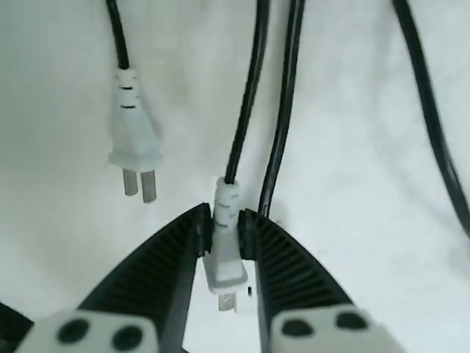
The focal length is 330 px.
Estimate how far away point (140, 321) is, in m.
0.075
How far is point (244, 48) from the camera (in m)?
0.119
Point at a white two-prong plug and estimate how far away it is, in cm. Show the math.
Pixel: (136, 154)
Opposite edges: (112, 134), (156, 136)
Size in the image = sqrt((156 - 112)^2 + (136 - 134)^2) = 44 px
Actual size: about 1.9 cm
Depth = focal length * actual size / size in the image = 330 * 1.9 / 44 = 14.2 cm
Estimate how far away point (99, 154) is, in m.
0.150
